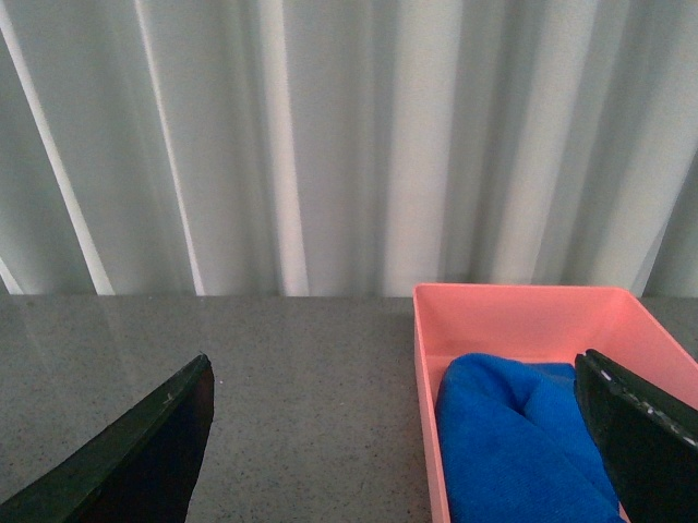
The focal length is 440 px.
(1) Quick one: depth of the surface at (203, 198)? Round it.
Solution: 62 cm
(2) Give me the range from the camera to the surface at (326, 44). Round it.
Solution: 52 cm
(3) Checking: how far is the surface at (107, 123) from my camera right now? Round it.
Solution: 59 cm
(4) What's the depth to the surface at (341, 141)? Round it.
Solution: 59 cm
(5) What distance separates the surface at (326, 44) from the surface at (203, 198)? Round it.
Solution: 27 cm
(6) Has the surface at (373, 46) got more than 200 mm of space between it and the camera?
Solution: yes
